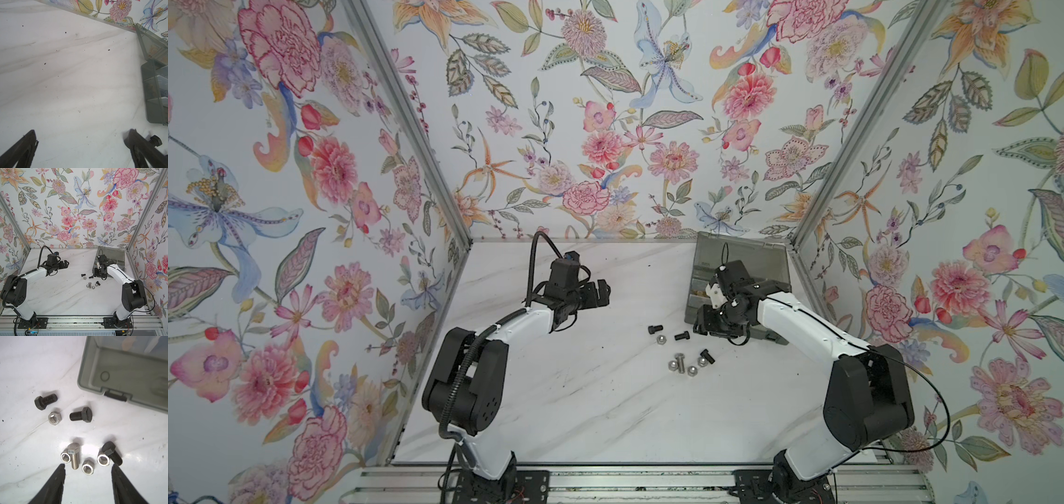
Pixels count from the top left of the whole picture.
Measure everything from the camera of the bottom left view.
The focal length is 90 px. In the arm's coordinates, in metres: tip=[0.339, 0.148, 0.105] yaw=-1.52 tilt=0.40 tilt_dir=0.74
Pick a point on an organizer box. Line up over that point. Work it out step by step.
Organizer box: pixel (84, 379)
Going straight down, the gripper lands at: (101, 437)
Error right in the image: about -0.021 m
Error up in the image: about 0.093 m
Image right, in the arm's axes = (cos(yaw), sin(yaw)) = (cos(-1.52), sin(-1.52)) = (0.051, -0.999)
Image up, in the arm's axes = (-sin(yaw), cos(yaw)) = (0.999, 0.051)
Move = error right * image right + error up * image up = -0.021 * (0.051, -0.999) + 0.093 * (0.999, 0.051) = (0.092, 0.026) m
Goal = tip + move = (0.339, 0.148) + (0.092, 0.026) = (0.431, 0.174) m
Distance to move = sqrt(0.092^2 + 0.026^2) = 0.096 m
Lined up already (within 0.02 m)? 0.096 >= 0.02, so no
